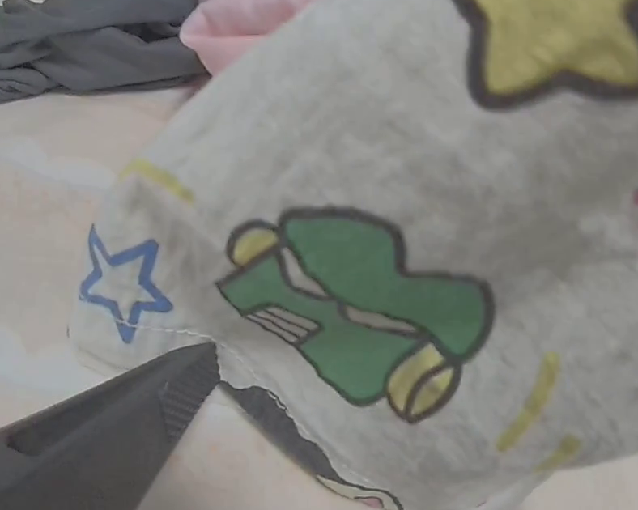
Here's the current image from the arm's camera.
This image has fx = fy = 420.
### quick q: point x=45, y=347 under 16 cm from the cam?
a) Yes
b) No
a)

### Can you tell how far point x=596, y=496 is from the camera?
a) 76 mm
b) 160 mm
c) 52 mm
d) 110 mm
d)

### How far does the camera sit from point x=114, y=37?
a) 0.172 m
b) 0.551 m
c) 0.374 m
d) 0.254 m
a)

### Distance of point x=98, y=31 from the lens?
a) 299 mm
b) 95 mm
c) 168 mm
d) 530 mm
c)

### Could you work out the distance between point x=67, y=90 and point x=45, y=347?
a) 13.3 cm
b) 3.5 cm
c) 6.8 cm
a)

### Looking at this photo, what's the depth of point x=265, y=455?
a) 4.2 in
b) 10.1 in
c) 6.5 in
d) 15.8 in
a)

